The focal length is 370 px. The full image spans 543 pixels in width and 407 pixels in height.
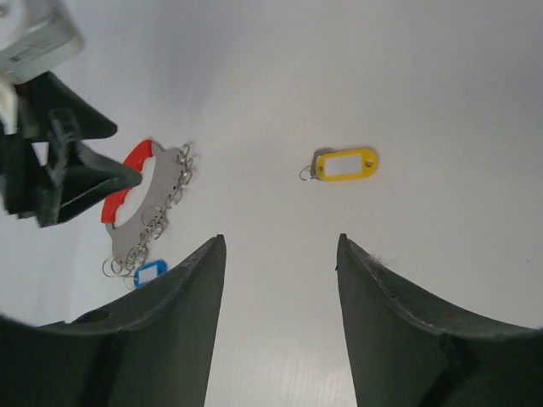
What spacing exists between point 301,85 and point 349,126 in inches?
2.32

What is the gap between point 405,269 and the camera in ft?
0.83

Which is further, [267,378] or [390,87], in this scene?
[267,378]

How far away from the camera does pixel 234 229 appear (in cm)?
33.7

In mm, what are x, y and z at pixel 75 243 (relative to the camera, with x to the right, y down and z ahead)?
(-250, 51, 473)

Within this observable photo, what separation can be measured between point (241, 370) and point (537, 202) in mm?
264

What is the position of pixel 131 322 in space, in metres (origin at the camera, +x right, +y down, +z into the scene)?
(-0.026, 0.022, 0.069)

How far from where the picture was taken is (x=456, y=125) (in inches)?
9.55

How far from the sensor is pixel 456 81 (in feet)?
0.80

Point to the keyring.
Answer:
(143, 203)

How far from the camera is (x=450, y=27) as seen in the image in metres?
0.25

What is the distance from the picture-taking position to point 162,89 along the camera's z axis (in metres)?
0.40

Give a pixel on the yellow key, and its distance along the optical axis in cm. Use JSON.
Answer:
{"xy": [345, 164], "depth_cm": 28.1}

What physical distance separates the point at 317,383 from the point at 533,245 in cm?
18.3

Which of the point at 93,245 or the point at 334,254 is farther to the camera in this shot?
the point at 93,245

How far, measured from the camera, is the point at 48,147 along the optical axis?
0.24 meters

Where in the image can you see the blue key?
(148, 273)

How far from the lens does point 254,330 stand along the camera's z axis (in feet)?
1.05

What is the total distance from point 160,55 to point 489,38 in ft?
1.06
